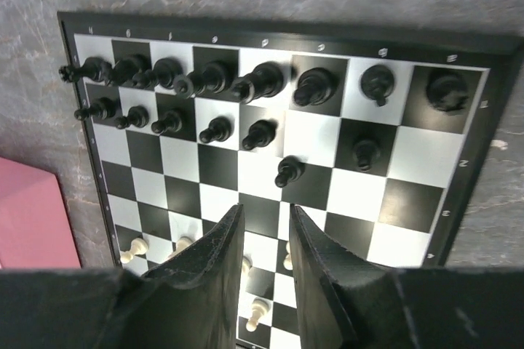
Toward which side of the photo does the black-and-white checked chessboard at (174, 179) have to be moved to sit in line with the gripper? Format: JSON
Answer: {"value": "right"}
The black pawn at (290, 166) stays where it is. Does the white pawn at (139, 246) need to be moved left or right to reach it? Format: JSON
Answer: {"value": "right"}
Which way, up or down in the image, would the white pawn at (139, 246) have to slide to end up at the black pawn at (290, 166)? Format: JSON
Answer: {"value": "up"}
